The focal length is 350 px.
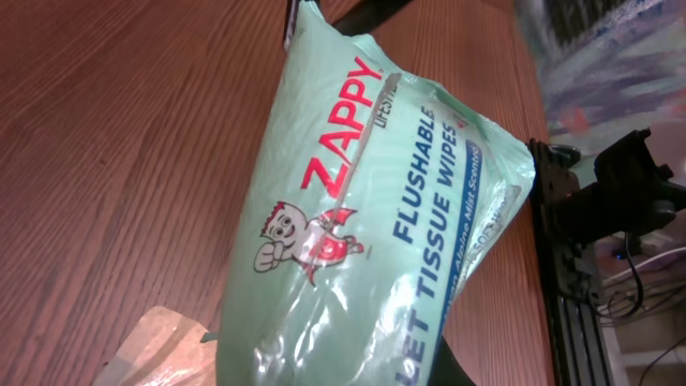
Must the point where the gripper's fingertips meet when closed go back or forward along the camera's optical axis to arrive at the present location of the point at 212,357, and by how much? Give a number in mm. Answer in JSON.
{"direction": "forward", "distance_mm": 168}

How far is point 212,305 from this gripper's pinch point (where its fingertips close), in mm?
241

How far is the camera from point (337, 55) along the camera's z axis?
7.3cm

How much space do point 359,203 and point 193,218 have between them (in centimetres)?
30.9

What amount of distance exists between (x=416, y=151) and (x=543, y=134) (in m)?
0.627

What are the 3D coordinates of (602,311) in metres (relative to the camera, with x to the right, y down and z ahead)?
(0.321, 0.146, 0.428)

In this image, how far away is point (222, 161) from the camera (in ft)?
1.205

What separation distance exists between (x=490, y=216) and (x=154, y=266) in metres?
0.304

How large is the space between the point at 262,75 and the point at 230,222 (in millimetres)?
207

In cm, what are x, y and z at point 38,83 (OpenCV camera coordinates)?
(-30.4, -11.0, 34.3)

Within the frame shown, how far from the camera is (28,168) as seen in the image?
0.303 m

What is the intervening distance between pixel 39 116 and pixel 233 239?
218 mm

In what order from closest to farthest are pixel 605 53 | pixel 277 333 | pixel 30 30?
pixel 277 333, pixel 30 30, pixel 605 53

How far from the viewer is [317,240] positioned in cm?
5.3

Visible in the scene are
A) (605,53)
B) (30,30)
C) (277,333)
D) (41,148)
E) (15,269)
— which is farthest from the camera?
(605,53)

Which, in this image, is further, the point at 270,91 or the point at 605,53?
the point at 605,53

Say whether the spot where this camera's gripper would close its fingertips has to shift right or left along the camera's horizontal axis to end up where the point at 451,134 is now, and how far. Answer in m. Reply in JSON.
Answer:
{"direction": "right", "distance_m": 0.022}

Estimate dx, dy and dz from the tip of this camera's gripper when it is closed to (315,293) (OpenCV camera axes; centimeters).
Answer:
(-0.3, -1.9, -4.5)

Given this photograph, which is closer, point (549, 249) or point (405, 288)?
point (405, 288)

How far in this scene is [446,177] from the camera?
0.064 metres

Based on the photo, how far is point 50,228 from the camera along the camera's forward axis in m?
0.286

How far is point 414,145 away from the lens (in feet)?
0.209

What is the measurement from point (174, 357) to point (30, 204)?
18.2 cm

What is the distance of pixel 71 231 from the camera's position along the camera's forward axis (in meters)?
0.291

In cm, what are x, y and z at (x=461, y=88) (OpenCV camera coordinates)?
(19.4, -17.5, 57.3)

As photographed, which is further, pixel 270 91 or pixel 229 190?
pixel 270 91

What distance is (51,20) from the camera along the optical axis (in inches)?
14.99
